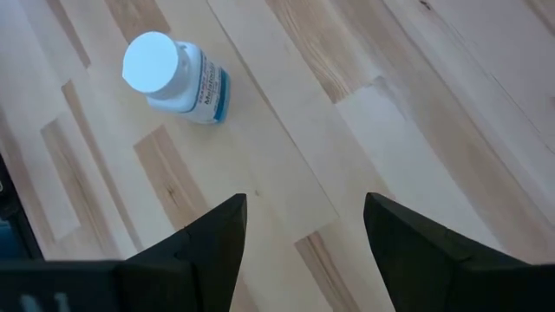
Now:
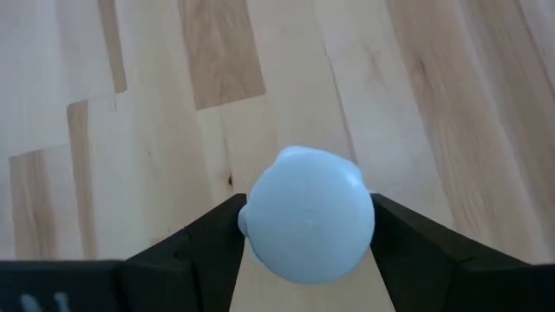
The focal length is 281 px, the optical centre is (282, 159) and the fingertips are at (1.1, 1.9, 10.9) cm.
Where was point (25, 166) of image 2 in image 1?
[51, 133]
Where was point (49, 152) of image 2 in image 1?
[61, 118]
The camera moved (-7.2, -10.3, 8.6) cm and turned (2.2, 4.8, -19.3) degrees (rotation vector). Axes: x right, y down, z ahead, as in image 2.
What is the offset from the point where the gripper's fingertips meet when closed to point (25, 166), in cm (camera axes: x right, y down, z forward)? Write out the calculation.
Same point in image 1: (51, 133)
Lens distortion: small
With the camera's turn undone = (51, 133) rotated by (-2.2, -4.8, 19.3) degrees = (33, 58)
Parallax in y = 58 − 166 = -108 px
Pixels from centre = 58 − 159 = -101 px
Depth = (focal length × move down − pixels from centre × move ahead) ÷ parallax = (281 × (-10.3) − (-101) × 8.6) ÷ (-108) = (-2894.3 − (-868.6)) ÷ (-108) = -2025.7 ÷ (-108) = 18.8 cm
Right of the camera ≈ -17.4 cm
Down from the camera ≈ 0.5 cm
From the fingertips = (right, down, depth) − fingertips = (-17.4, 0.5, 18.8) − (1.1, 1.9, 10.9) = (-18.5, -1.4, 7.9) cm
Would the fingertips close on that exact spot? no
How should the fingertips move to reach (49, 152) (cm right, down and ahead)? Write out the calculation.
Same point in image 1: (61, 118)
Lens distortion: small
With the camera's turn undone = (61, 118) rotated by (-2.2, -4.8, 19.3) degrees = (50, 47)
Parallax in y = 47 − 152 = -105 px
Pixels from centre = 47 − 159 = -112 px
Depth = (focal length × move down − pixels from centre × move ahead) ÷ parallax = (281 × (-10.3) − (-112) × 8.6) ÷ (-105) = (-2894.3 − (-963.2)) ÷ (-105) = -1931.1 ÷ (-105) = 18.4 cm
Right of the camera ≈ -15.5 cm
Down from the camera ≈ -0.4 cm
From the fingertips = (right, down, depth) − fingertips = (-15.5, -0.4, 18.4) − (1.1, 1.9, 10.9) = (-16.6, -2.3, 7.5) cm
Would the fingertips close on that exact spot? no
